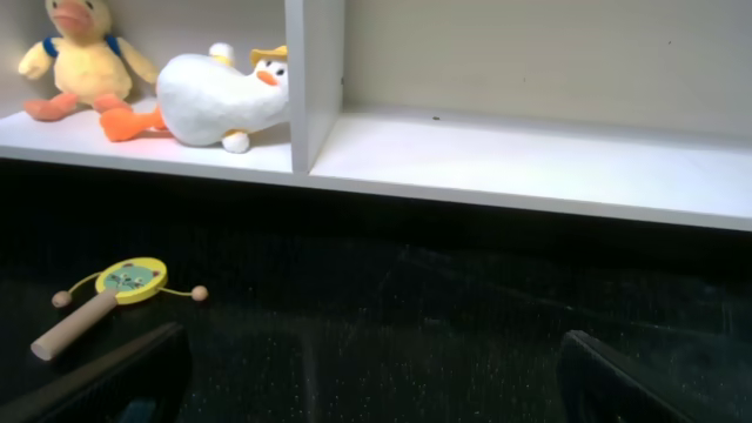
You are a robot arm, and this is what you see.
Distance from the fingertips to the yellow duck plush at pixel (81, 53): 44 cm.
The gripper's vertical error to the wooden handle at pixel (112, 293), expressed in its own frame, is 12 cm down.
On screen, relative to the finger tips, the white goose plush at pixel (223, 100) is higher.
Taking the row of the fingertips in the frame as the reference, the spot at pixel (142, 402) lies below it.
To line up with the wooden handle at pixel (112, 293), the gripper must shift left.
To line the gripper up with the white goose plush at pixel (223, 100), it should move 13 cm left and 1 cm up.
